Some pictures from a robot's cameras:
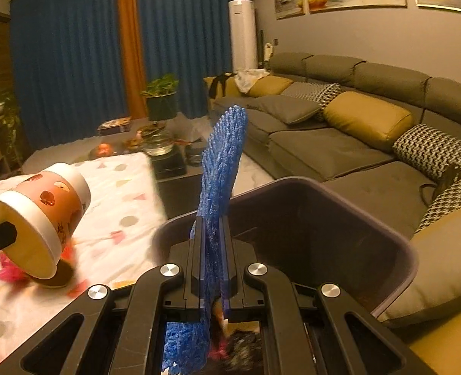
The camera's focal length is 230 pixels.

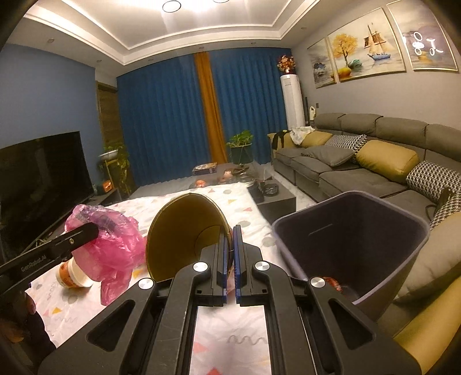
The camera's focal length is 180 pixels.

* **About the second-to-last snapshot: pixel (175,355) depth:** 9 cm
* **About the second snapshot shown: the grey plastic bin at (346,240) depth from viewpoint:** 34 cm
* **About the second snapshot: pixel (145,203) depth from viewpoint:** 64 cm
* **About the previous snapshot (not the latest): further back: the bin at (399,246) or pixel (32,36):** Pixel (32,36)
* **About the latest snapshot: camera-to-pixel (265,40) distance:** 238 cm
